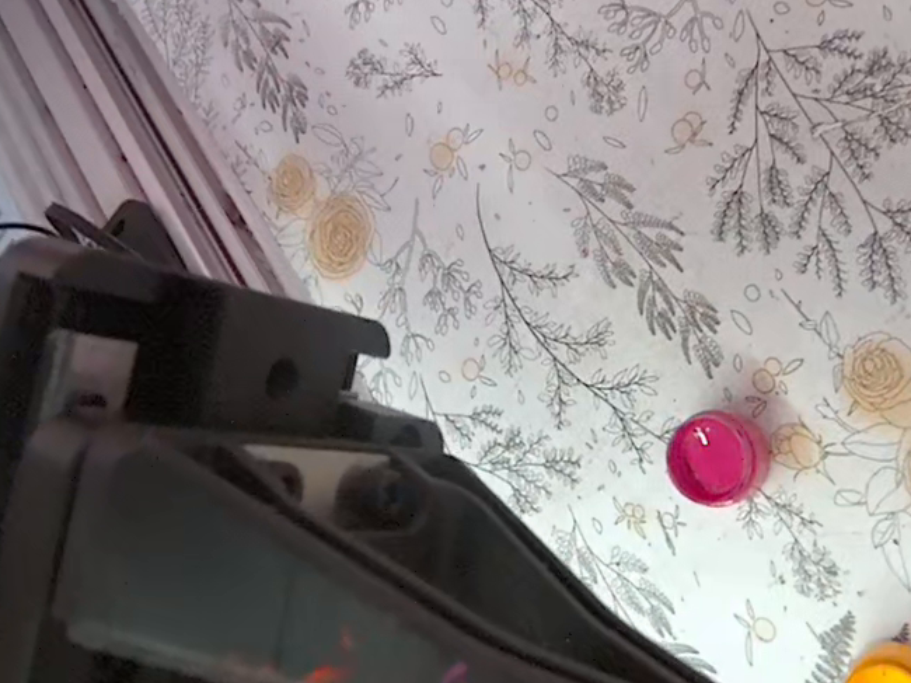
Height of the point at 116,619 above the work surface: 285 millimeters.
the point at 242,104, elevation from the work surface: 0 millimeters.
